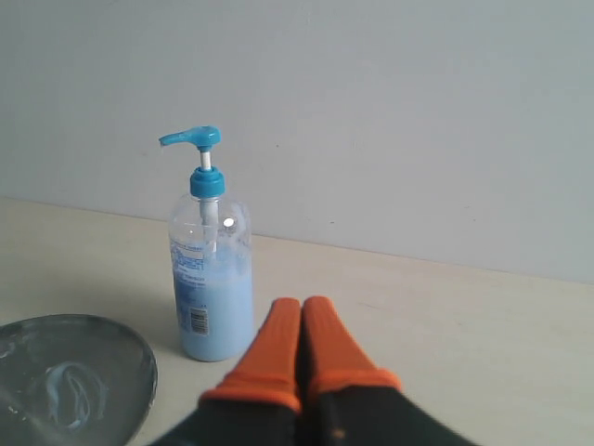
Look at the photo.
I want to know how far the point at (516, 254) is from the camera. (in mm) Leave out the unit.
685
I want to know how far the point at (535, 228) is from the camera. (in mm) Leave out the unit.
660
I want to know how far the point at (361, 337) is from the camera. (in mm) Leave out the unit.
566
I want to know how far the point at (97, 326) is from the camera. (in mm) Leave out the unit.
554
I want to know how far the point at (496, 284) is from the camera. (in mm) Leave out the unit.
672
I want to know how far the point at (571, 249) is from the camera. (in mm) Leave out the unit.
660
